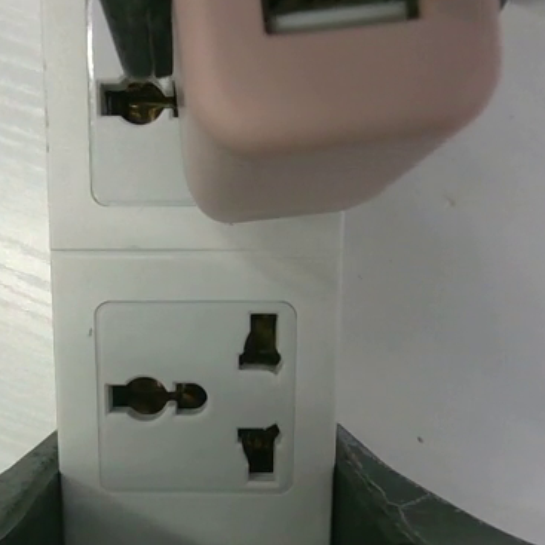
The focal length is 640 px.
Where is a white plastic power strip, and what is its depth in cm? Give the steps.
Pixel: (196, 302)
Endpoints: (56, 359), (335, 349)
Apparent span = √((335 − 56)² + (359 − 349)²) = 279 px
Actual span ≈ 4.7 cm
Distance = focal length × actual span ÷ apparent span = 640 × 4.7 ÷ 279 = 10.8 cm
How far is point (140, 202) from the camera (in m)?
0.103
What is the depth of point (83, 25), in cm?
9.9
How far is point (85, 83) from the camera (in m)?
0.101
